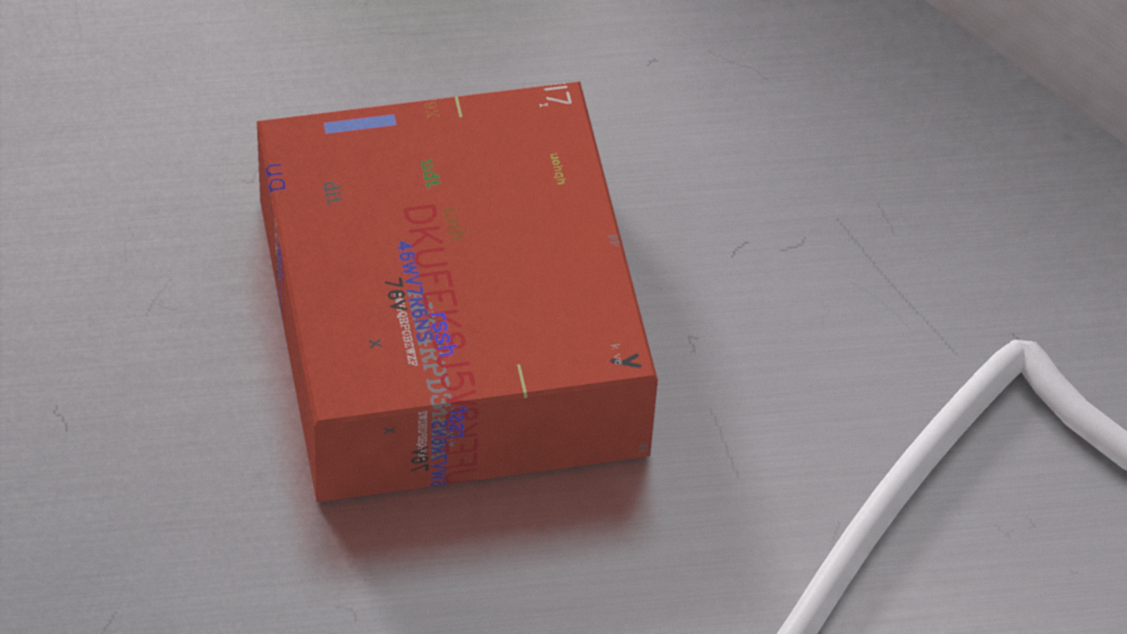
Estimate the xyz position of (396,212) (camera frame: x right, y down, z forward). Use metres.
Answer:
(-0.035, -0.022, 0.782)

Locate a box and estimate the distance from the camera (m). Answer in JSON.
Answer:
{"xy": [453, 291], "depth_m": 0.770}

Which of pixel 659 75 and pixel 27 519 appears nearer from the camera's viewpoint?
pixel 27 519

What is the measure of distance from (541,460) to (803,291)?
76 millimetres

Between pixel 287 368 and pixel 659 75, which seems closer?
pixel 287 368

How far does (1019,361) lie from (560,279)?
0.102m

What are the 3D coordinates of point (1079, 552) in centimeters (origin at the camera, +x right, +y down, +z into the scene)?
(10.7, 4.9, 77.1)

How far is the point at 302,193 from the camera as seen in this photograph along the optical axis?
0.785m

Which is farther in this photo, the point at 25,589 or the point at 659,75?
the point at 659,75

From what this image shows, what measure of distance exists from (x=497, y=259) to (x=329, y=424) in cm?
5.4

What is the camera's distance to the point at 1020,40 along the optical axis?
33.30 inches

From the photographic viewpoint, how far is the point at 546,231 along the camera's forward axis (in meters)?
0.781

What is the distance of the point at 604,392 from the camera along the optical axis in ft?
2.491

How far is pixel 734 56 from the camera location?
2.792 ft

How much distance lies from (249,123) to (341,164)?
0.165ft

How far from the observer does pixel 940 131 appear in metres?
0.840

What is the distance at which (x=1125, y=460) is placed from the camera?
780mm

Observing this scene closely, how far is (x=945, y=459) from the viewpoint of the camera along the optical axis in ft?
2.574
